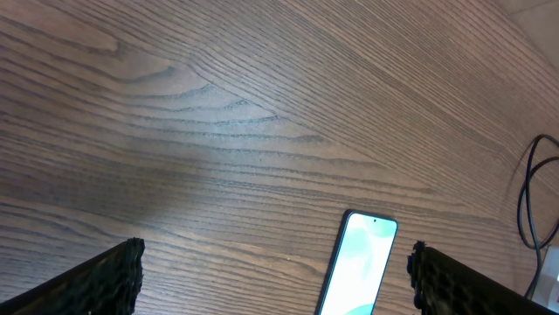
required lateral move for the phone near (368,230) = right
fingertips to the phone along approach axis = 17 centimetres
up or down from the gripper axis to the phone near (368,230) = down
